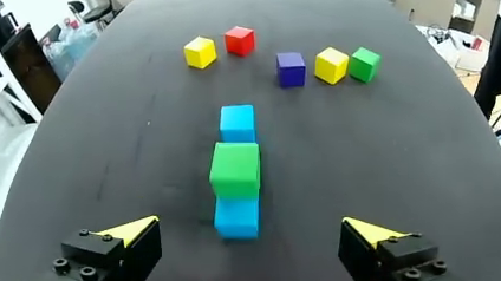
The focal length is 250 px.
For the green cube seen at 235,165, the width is 0.032 metres.
